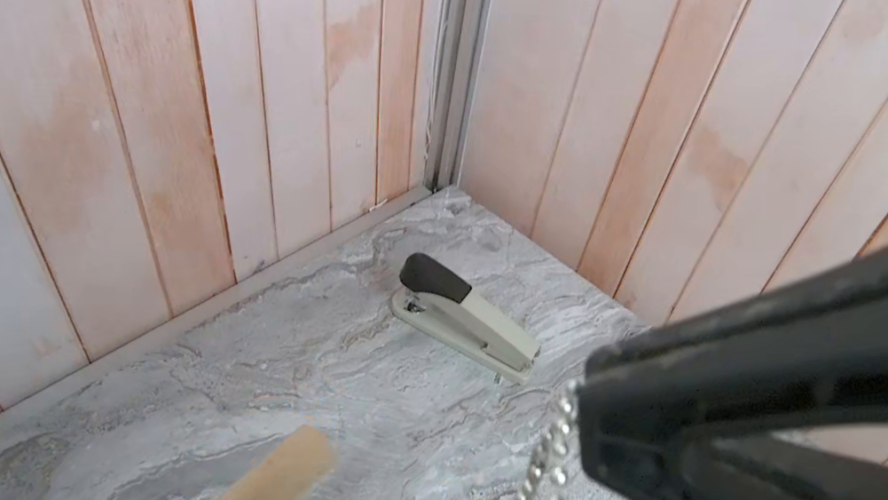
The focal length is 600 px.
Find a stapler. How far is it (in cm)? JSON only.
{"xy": [436, 300], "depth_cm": 54.3}
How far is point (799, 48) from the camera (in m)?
0.489
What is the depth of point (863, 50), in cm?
46.7
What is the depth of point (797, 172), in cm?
53.3
